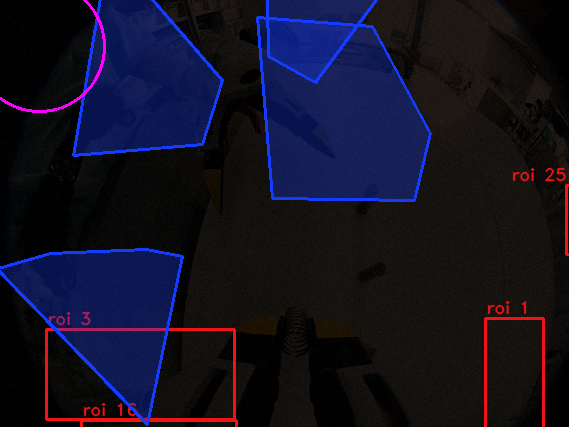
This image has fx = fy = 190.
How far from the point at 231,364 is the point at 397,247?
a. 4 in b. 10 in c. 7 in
b.

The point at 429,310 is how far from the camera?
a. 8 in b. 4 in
a.

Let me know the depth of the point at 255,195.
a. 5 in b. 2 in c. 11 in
c.

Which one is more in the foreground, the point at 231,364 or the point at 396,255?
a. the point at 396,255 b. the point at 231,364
b.

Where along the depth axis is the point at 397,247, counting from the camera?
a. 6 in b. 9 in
b.

